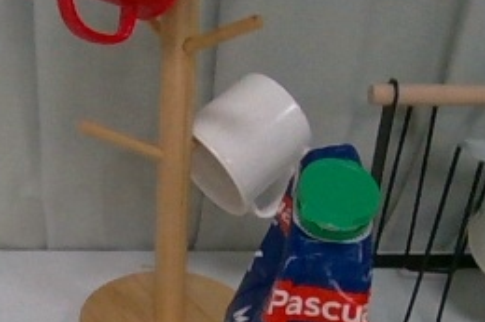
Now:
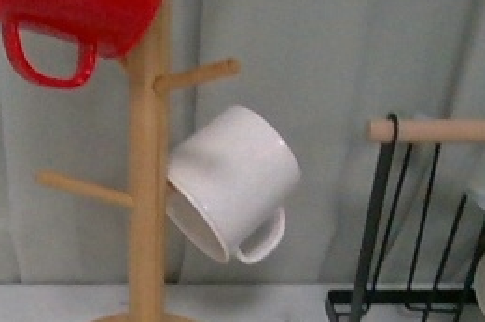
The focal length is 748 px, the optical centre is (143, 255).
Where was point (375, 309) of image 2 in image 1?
[376, 272]
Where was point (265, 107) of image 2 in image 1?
[279, 76]
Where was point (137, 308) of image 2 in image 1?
[162, 257]
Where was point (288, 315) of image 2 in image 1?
hidden
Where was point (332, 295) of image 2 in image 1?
hidden
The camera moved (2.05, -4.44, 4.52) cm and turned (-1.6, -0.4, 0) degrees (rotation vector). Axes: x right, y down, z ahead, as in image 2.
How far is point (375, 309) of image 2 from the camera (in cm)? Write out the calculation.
Match in image 1: (376, 272)
Lens distortion: small
With the camera's turn undone = (376, 272) rotated by (1.6, 0.4, 0) degrees = (382, 251)
Shift in y = 251 - 309 = -58 px
Pixels from centre = 251 - 255 = -4 px
Depth = (focal length * move down - pixels from centre * move ahead) / shift = (748 * (-4.44) - (-4) * 4.52) / (-58) = (-3321.12 - (-18.08)) / (-58) = -3303.04 / (-58) = 56.9 cm
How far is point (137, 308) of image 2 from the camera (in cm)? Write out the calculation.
Match in image 1: (162, 257)
Lens distortion: small
With the camera's turn undone = (162, 257) rotated by (1.6, 0.4, 0) degrees = (167, 236)
Shift in y = 236 - 308 = -72 px
Pixels from centre = 236 - 255 = -19 px
Depth = (focal length * move down - pixels from centre * move ahead) / shift = (748 * (-4.44) - (-19) * 4.52) / (-72) = (-3321.12 - (-85.88)) / (-72) = -3235.24 / (-72) = 44.9 cm
